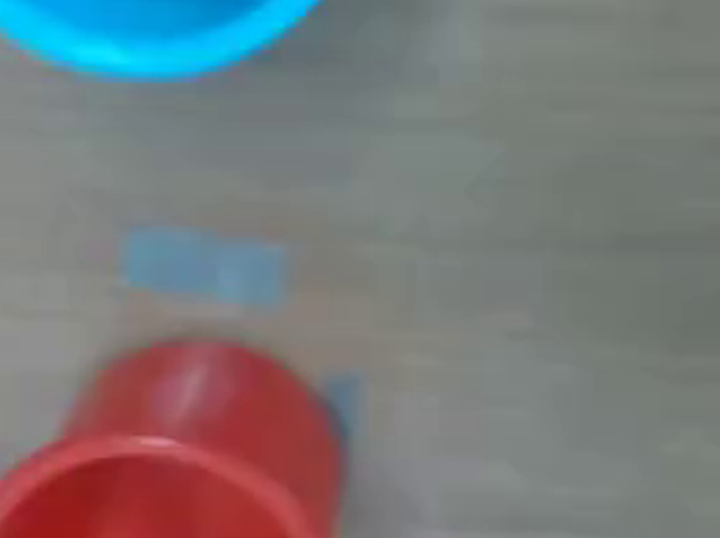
the spot at pixel x=467, y=235 camera depth - 44 cm
depth of the spot at pixel x=59, y=296 - 46 cm
depth excess of the spot at pixel x=260, y=304 over the spot at pixel x=263, y=37 - 11 cm
